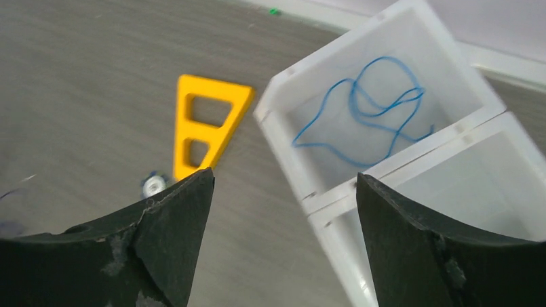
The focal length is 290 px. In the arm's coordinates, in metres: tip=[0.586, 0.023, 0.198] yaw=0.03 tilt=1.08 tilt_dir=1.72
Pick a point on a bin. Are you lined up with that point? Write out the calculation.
Bin: at (407, 12)
Spot straight below the gripper: (315, 188)
Gap right in the picture ≈ 0.083 m
Gap up in the picture ≈ 0.143 m
Picture right, in the arm's axes = (cos(yaw), sin(yaw)) = (cos(0.03), sin(0.03)) = (1.000, 0.030)
Picture up, in the arm's axes = (-sin(yaw), cos(yaw)) = (-0.030, 1.000)
Move = gap right × picture right + gap up × picture up = 0.083 × (1.000, 0.030) + 0.143 × (-0.030, 1.000) = (0.079, 0.145) m
Goal = tip + move = (0.586, 0.023) + (0.079, 0.145) = (0.665, 0.168) m
Distance to move = √(0.079² + 0.145²) = 0.165 m
Lined up (within 0.02 m)? 0.165 ≥ 0.02, so no
